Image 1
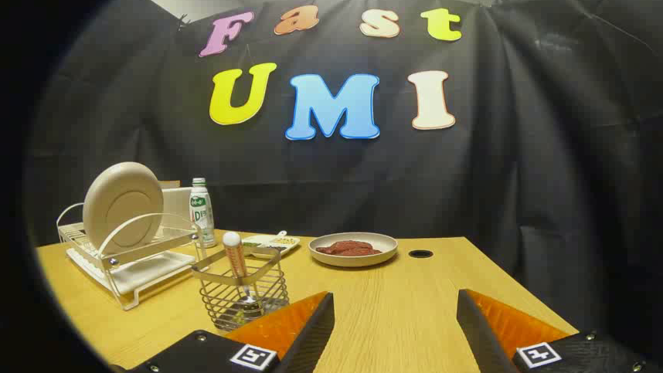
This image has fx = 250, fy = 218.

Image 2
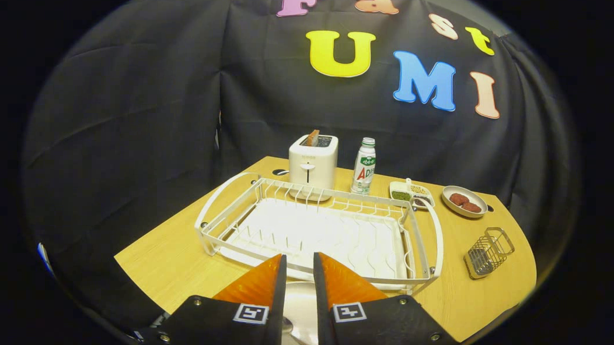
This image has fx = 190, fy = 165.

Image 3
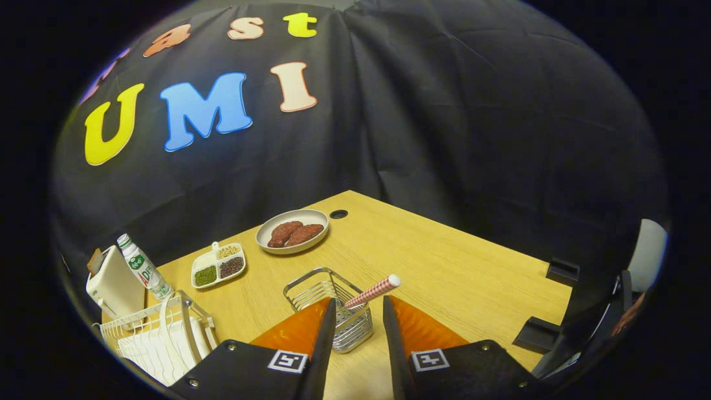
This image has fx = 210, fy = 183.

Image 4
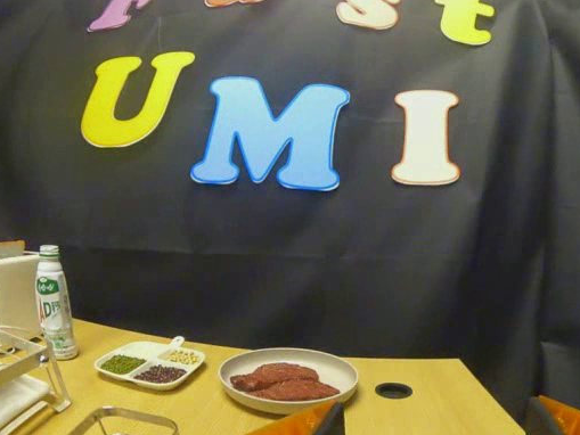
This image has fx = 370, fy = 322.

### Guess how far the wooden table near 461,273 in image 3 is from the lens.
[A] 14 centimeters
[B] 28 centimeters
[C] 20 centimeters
[B] 28 centimeters

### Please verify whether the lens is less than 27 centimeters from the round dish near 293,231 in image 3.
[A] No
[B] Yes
[A] No

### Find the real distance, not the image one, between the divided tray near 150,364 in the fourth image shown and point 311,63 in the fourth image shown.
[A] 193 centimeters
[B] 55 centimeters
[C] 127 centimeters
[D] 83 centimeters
[D] 83 centimeters

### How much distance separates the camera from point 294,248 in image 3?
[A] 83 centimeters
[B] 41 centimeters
[B] 41 centimeters

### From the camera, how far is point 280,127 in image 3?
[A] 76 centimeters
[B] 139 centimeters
[A] 76 centimeters

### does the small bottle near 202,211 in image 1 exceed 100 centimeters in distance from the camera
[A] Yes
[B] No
[B] No

